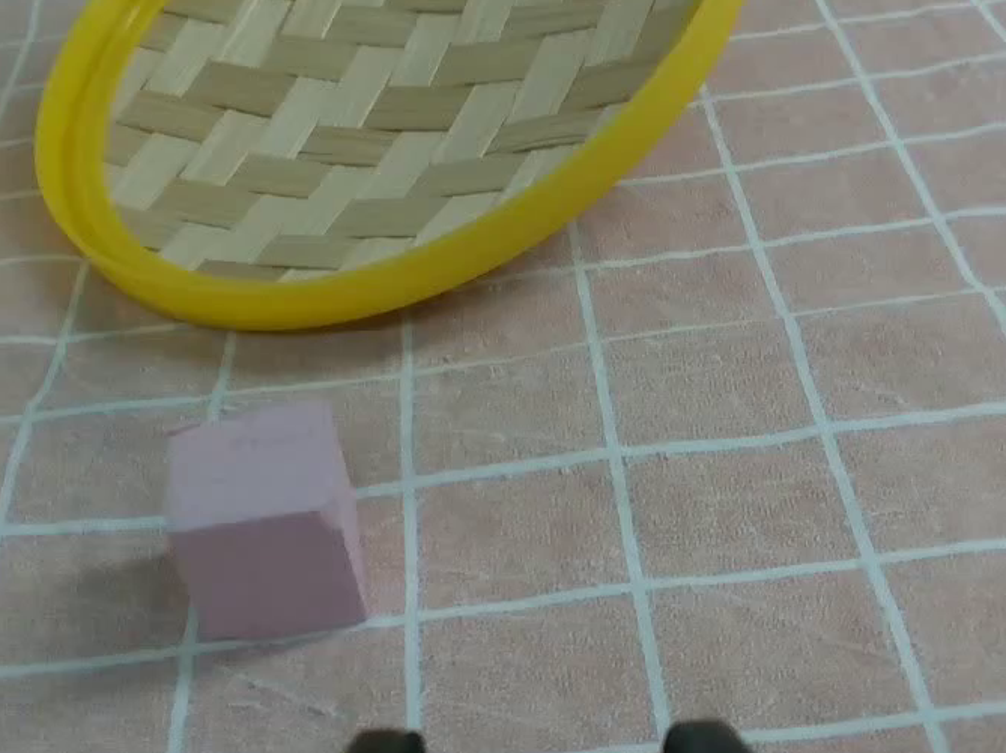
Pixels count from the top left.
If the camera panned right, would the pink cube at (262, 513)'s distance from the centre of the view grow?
yes
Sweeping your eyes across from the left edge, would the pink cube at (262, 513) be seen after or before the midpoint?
before
